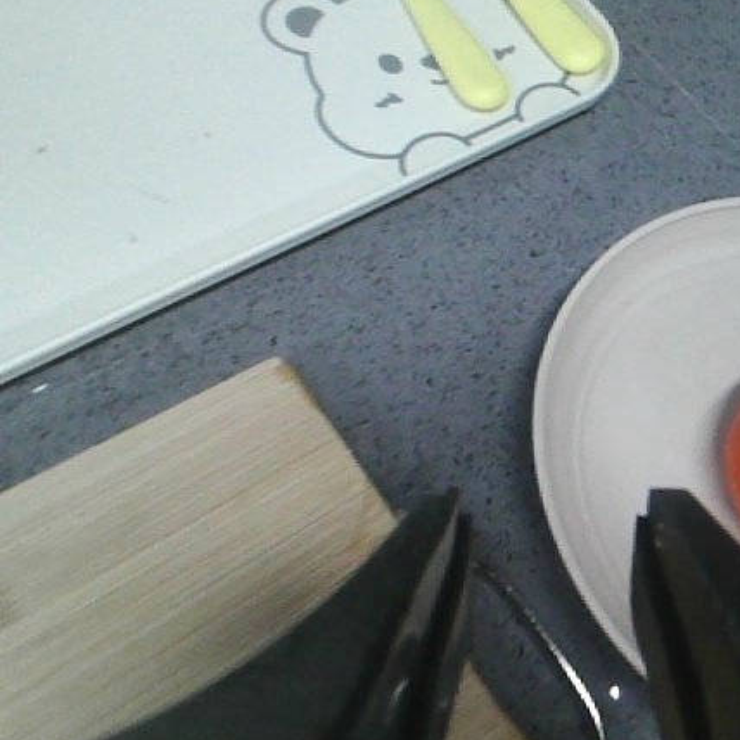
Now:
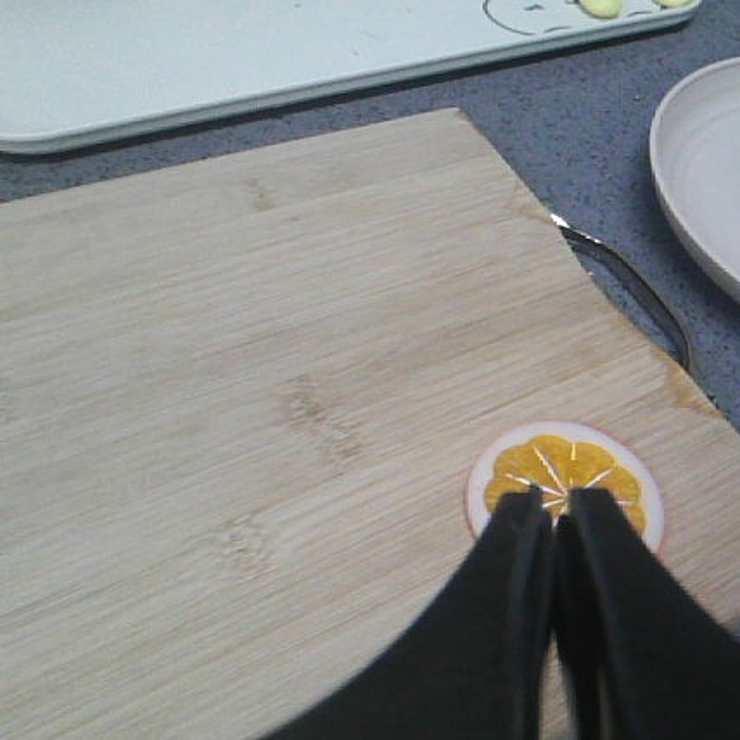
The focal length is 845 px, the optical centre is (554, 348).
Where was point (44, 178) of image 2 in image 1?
out of view
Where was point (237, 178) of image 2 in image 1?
out of view
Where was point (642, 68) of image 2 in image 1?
[540, 193]
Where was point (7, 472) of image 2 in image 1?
out of view
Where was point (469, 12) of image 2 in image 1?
[296, 124]
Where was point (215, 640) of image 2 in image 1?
out of view
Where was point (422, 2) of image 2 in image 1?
[231, 114]
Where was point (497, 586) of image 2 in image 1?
on the gripper
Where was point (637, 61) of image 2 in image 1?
[533, 179]
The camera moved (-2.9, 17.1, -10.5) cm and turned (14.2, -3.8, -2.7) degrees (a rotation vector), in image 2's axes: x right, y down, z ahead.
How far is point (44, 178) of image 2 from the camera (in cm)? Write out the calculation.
Match in image 1: out of view, so can't triangulate
Depth by eye ~ 32.5 cm
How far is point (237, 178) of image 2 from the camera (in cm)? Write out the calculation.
Match in image 1: out of view, so can't triangulate
Depth by eye ~ 32.1 cm
